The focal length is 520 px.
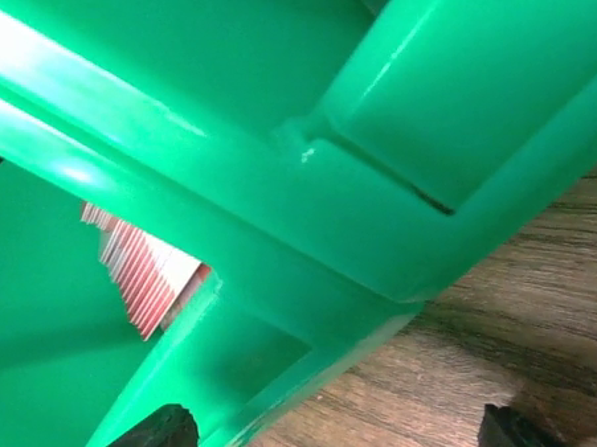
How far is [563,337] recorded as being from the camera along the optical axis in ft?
0.276

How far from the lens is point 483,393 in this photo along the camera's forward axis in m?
0.095

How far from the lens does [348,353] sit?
3.23 inches

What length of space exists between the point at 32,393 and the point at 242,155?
121 mm

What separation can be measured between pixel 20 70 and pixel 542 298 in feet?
0.278

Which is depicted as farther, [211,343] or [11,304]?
[11,304]

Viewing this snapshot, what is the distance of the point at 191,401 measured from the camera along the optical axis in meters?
0.101

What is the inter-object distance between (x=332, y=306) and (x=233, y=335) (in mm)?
19

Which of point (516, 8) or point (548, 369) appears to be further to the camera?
point (548, 369)

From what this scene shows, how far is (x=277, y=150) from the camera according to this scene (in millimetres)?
62

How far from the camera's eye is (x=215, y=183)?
65 millimetres

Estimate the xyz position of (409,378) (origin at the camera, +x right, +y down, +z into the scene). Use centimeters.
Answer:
(2.4, 3.4, 10.8)

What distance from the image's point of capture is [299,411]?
136 millimetres

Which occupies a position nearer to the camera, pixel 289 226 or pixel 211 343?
pixel 289 226

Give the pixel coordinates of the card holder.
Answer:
(360, 232)

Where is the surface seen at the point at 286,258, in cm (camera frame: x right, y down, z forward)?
(-0.2, 0.5, 7.2)

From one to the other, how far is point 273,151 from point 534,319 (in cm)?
5.7

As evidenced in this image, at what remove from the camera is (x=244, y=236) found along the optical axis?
0.234 feet
